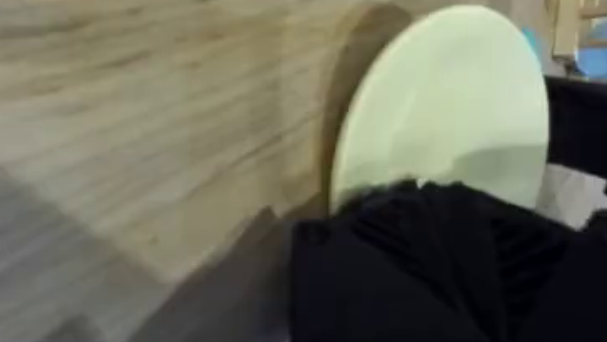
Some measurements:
- Where along the depth axis is the point at (2, 214), counting from the camera? Use cm.
= 9.9
- Next: the point at (369, 97) or the point at (187, 177), which is closer to the camera?
= point at (187, 177)
- distance from camera to the point at (461, 69)? Use cm.
= 21.0
- Give me the direct distance from the point at (2, 214) to the point at (260, 176). Use cm.
= 7.2
- Find the distance between the point at (260, 176) and the camera. Use cm.
= 15.9
